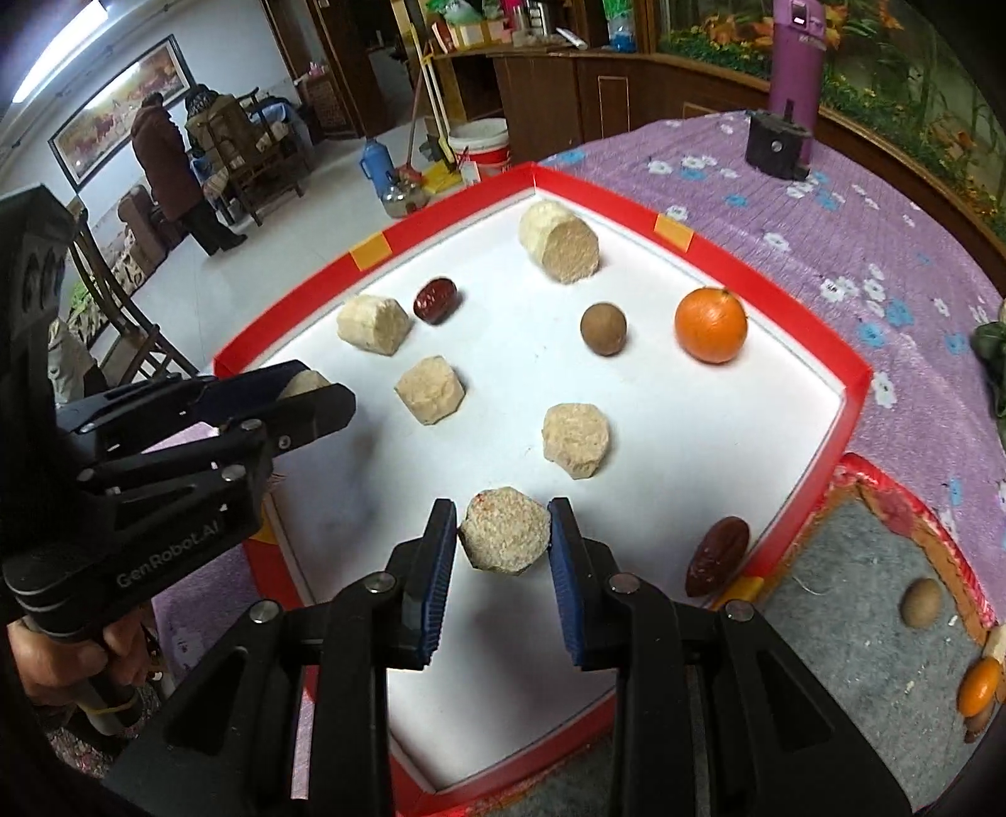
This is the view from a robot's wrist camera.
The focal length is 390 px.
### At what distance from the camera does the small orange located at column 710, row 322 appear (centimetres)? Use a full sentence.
The camera is separated from the small orange located at column 710, row 322 by 14.2 cm.

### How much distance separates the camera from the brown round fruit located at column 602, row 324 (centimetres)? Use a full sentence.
The brown round fruit located at column 602, row 324 sits 15.7 cm from the camera.

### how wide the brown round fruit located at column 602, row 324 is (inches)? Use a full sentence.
The physical width of the brown round fruit located at column 602, row 324 comes out to 0.8 in.

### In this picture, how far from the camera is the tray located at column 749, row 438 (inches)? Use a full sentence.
Measured from the camera, the tray located at column 749, row 438 is 5.5 in away.

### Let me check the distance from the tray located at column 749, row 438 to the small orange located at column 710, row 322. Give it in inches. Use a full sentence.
distance from the tray located at column 749, row 438 to the small orange located at column 710, row 322 is roughly 2.1 in

